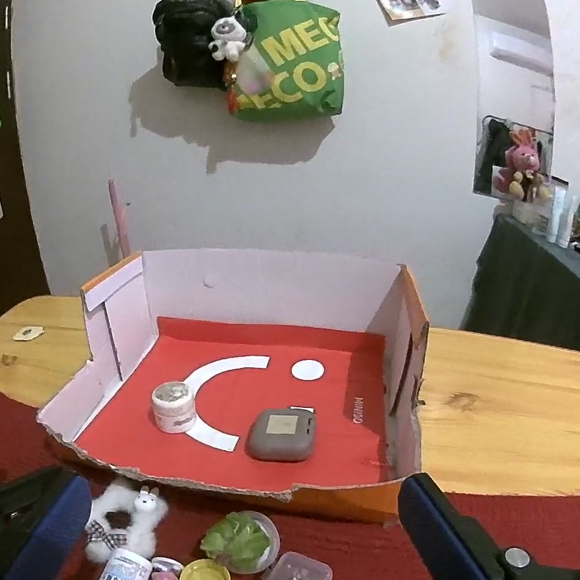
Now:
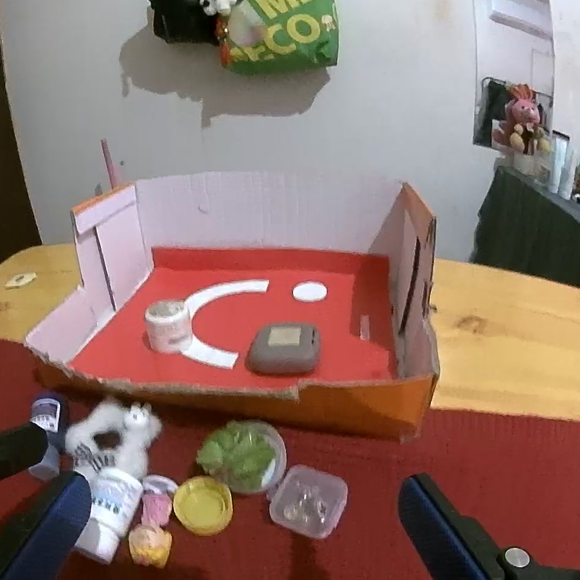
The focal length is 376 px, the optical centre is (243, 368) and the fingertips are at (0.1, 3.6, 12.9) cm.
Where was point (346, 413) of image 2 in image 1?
[333, 507]
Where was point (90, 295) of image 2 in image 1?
[99, 368]
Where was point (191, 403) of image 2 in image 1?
[195, 492]
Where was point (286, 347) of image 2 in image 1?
[283, 436]
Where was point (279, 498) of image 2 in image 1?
[272, 579]
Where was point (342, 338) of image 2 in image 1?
[336, 421]
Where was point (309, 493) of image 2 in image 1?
[298, 576]
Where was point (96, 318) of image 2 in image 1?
[104, 390]
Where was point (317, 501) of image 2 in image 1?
out of view
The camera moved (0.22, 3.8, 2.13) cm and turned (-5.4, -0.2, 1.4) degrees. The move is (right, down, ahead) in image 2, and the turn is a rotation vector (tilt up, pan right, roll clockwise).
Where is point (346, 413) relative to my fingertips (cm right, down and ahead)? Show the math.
In image 1: (333, 507)
Lens distortion: too large to triangulate
Estimated depth ≈ 19.9 cm
Right of the camera ≈ 5.6 cm
Down from the camera ≈ 2.5 cm
From the fingertips = (right, down, depth) - fingertips = (5.6, 2.5, 19.9) - (0.1, 3.6, 12.9) = (5.5, -1.1, 7.0) cm
Is that point where the fingertips would close? no
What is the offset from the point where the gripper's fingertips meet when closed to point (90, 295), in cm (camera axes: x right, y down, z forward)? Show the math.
In image 1: (99, 368)
Lens distortion: too large to triangulate
Estimated depth ≈ 32.1 cm
Right of the camera ≈ -14.0 cm
Down from the camera ≈ -6.7 cm
From the fingertips = (right, down, depth) - fingertips = (-14.0, -6.7, 32.1) - (0.1, 3.6, 12.9) = (-14.1, -10.3, 19.2) cm
Is that point where the fingertips would close? no
